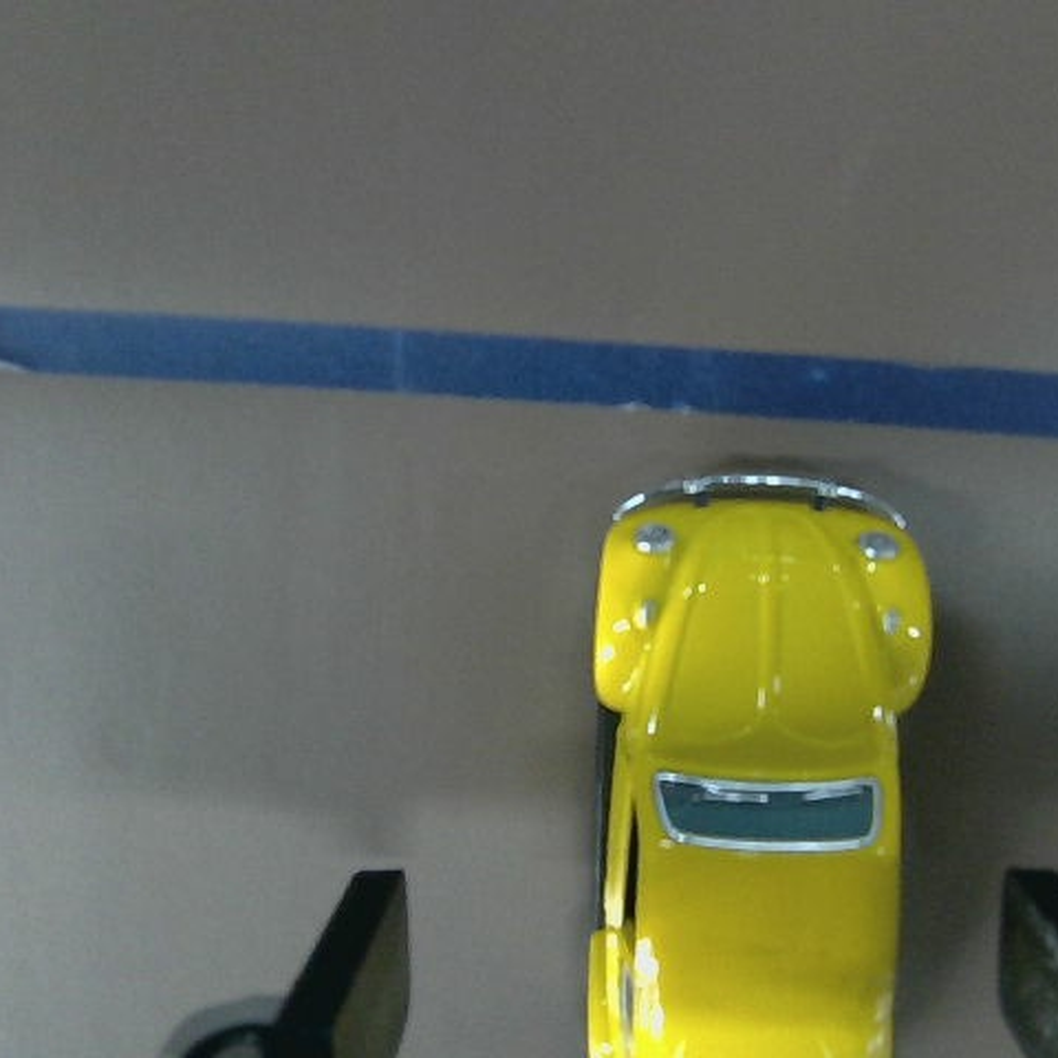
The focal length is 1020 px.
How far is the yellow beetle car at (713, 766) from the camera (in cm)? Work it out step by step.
Physical size: about 4.2 cm
Opposite edges: (604, 765), (900, 770)
Apparent size = sqrt((900 - 604)^2 + (770 - 765)^2) = 296 px
Depth = focal length * physical size / apparent size = 1020 * 4.2 / 296 = 14.5 cm
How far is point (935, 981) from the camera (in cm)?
17.5
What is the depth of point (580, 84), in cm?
15.1
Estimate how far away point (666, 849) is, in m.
0.13
